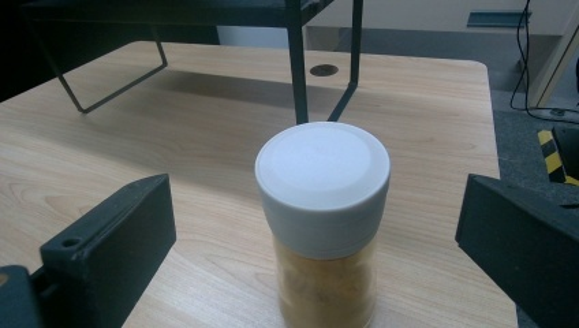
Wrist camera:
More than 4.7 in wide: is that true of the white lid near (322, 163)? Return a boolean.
false
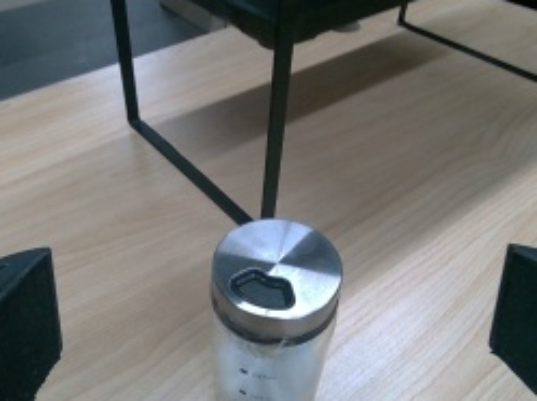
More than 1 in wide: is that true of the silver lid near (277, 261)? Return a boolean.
true
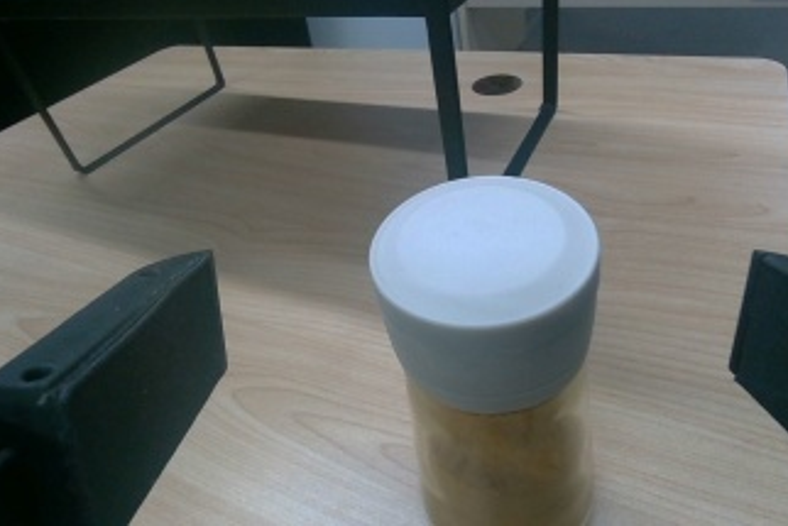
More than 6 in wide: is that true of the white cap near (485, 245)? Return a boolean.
false
